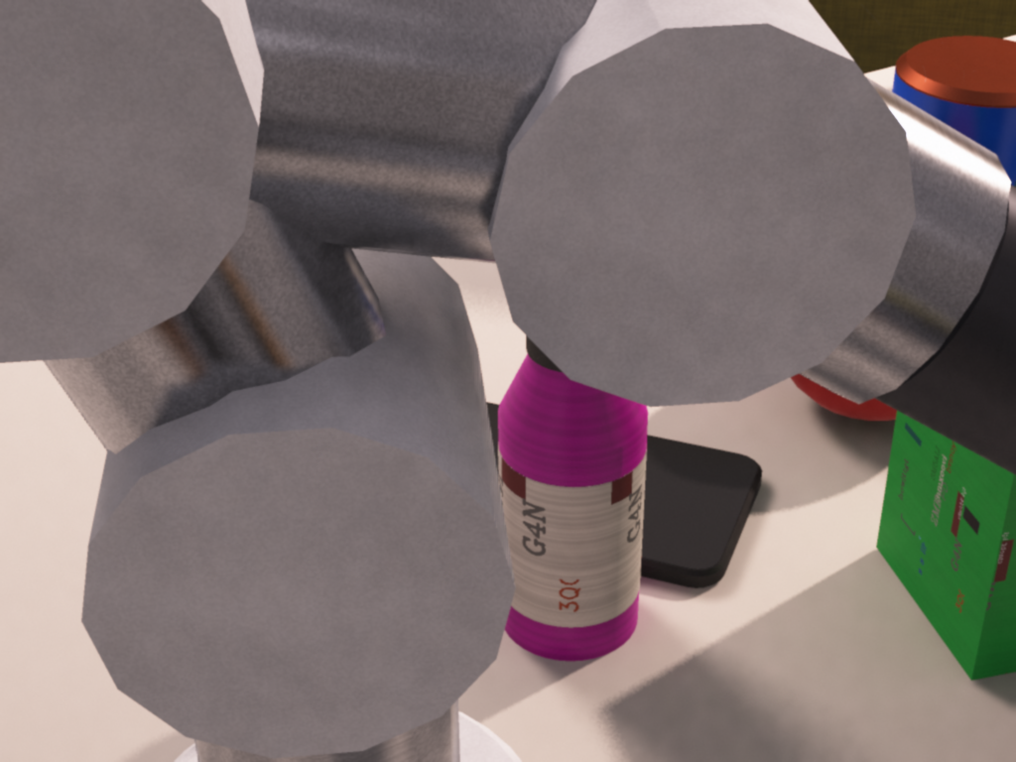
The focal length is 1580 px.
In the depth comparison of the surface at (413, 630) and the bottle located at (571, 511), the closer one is the surface at (413, 630).
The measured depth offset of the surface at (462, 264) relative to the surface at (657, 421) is 11.4 cm.
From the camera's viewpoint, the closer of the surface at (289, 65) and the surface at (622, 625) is the surface at (289, 65).
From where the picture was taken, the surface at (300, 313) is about 30.9 cm away.
